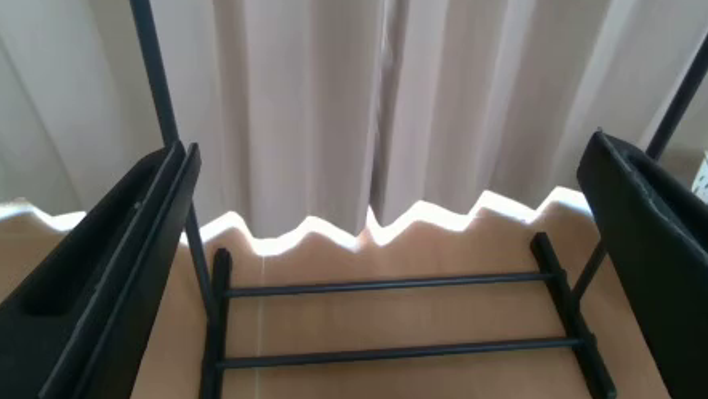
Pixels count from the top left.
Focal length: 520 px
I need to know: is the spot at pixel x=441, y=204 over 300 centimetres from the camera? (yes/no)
No

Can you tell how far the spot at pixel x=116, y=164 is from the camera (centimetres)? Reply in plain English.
The z-distance from the camera to the spot at pixel x=116, y=164 is 111.3 centimetres.

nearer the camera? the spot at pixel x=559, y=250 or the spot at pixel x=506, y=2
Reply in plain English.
Between the spot at pixel x=559, y=250 and the spot at pixel x=506, y=2, the one that comes first in depth is the spot at pixel x=506, y=2.

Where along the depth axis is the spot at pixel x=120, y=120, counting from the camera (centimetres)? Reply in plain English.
Looking through the camera, the spot at pixel x=120, y=120 is about 102.8 centimetres away.

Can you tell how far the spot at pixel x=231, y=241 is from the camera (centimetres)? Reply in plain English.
From the viewpoint of this photo, the spot at pixel x=231, y=241 is 126.3 centimetres away.

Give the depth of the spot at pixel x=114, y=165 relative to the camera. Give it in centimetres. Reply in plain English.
From the lens, the spot at pixel x=114, y=165 is about 111.4 centimetres away.

